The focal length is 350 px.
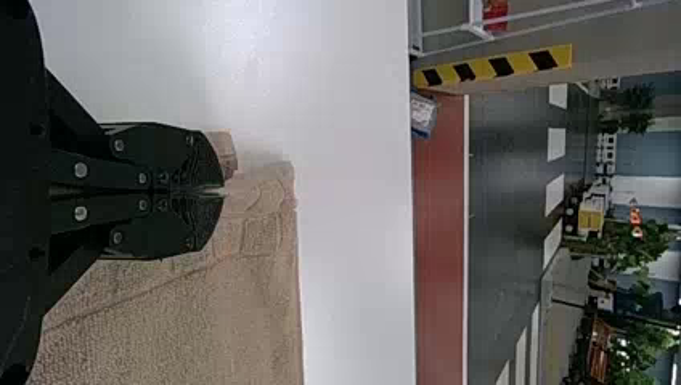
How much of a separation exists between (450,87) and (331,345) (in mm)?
2164

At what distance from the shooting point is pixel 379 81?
1.244 ft

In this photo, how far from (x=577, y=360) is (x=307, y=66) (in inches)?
467.66

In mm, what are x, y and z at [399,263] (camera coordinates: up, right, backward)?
(-92, 74, -438)

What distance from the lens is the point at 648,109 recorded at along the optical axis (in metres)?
11.413

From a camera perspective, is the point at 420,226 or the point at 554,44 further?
the point at 420,226

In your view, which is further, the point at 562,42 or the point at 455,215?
the point at 455,215

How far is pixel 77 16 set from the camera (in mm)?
177

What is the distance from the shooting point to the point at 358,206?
0.369m

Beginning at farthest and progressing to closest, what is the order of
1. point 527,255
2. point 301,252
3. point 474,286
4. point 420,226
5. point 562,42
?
point 527,255, point 474,286, point 420,226, point 562,42, point 301,252

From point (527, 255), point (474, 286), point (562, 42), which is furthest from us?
point (527, 255)

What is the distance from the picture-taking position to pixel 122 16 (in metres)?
0.192

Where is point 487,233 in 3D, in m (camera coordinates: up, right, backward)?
(-0.423, 1.465, -3.462)

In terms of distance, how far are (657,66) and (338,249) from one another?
7.453ft

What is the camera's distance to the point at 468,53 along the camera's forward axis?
1830 mm

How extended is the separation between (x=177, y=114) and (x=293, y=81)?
4.06 inches

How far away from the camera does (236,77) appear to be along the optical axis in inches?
9.78

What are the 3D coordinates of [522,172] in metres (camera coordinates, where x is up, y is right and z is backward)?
(0.244, 2.373, -4.511)

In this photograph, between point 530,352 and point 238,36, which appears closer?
point 238,36

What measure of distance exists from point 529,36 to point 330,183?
1.743m

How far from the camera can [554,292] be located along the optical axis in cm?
602.5

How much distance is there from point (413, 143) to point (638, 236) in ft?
24.997

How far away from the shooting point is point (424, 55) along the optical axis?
1.982 meters
